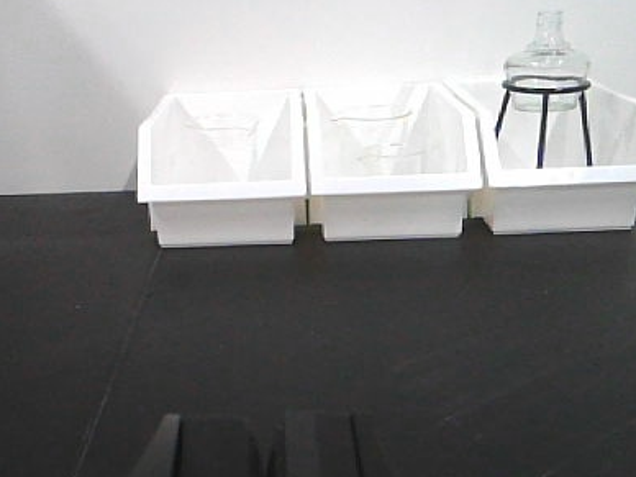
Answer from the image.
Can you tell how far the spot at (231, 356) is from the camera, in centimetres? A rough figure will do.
54 centimetres.
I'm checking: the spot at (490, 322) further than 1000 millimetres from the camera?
No.
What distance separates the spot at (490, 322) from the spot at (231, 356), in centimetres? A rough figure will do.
19 centimetres.
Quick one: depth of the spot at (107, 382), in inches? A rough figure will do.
20 inches.
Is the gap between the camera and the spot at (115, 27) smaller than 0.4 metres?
No.
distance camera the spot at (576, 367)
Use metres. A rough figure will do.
0.52 metres.
